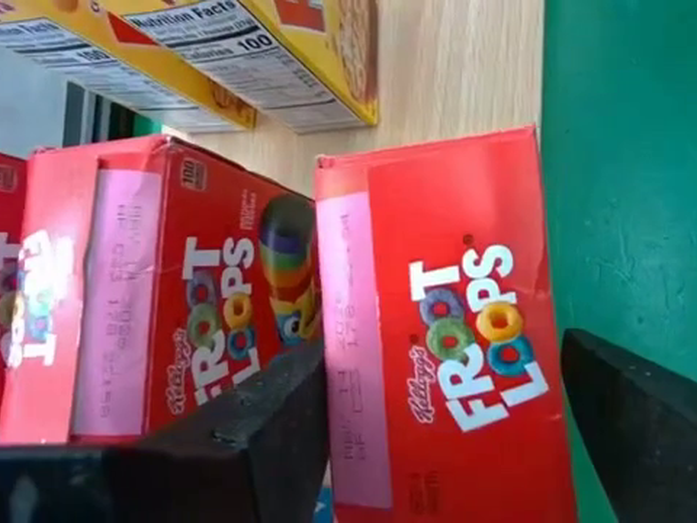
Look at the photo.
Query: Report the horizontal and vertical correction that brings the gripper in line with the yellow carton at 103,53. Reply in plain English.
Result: Slide 11.5 cm left and 6.9 cm up.
